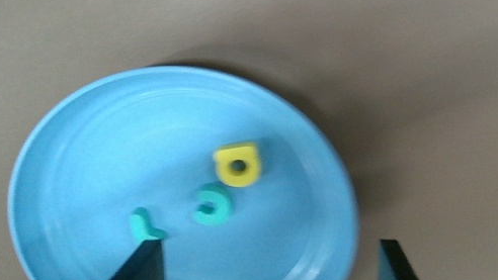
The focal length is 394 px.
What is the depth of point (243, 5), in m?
0.215
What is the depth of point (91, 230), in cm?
24.3
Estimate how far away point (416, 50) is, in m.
0.224
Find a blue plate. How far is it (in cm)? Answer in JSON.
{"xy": [91, 148], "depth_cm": 22.9}
